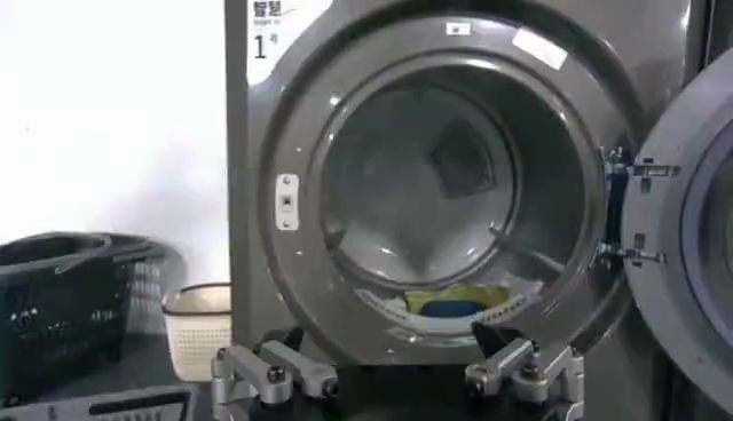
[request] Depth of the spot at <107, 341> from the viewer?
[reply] Roughly 45.4 centimeters
